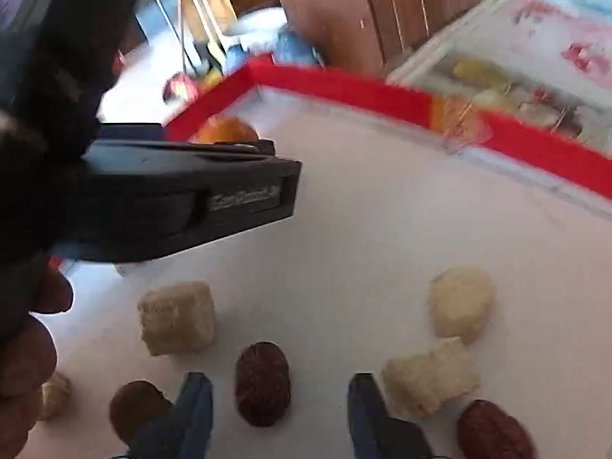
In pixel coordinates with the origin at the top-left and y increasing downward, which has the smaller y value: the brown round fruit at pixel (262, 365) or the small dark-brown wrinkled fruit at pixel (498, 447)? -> the brown round fruit
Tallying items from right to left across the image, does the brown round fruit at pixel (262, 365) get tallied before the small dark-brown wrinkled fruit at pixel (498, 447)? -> no
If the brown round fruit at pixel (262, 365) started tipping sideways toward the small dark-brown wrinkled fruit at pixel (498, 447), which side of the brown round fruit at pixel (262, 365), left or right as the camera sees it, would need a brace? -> right
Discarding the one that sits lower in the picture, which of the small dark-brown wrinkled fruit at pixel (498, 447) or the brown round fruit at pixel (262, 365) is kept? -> the brown round fruit
